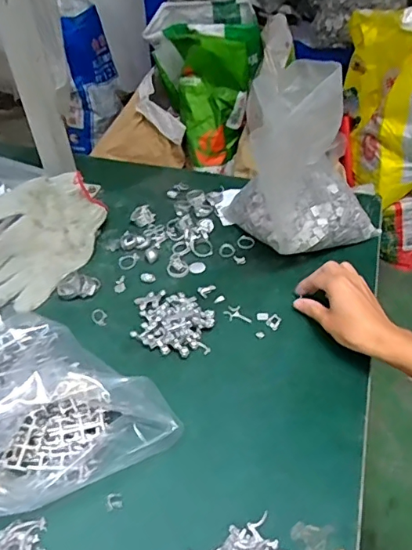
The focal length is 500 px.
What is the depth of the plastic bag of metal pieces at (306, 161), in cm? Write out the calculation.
Edge pixels: (298, 59), (298, 253)
Physical span ≈ 22.8 cm
Apparent span = 253 - 59 = 194 px
Distance = focal length · physical span / apparent span = 500 · 22.8 / 194 = 58.8 cm
